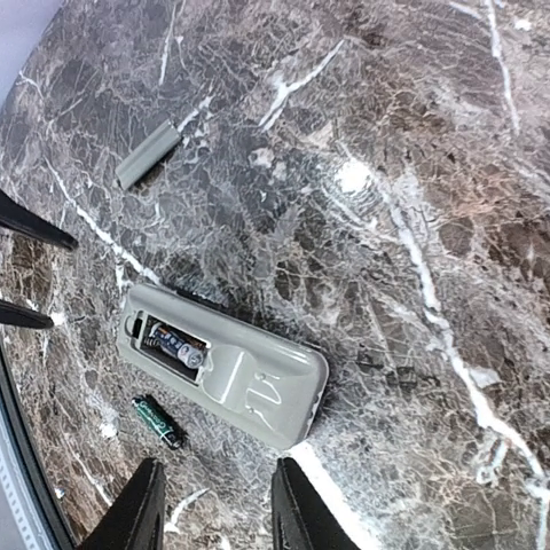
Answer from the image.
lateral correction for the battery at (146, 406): 4.6cm left
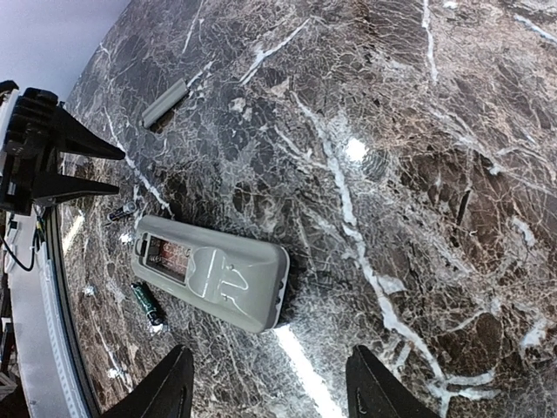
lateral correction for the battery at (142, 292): 10.4cm left
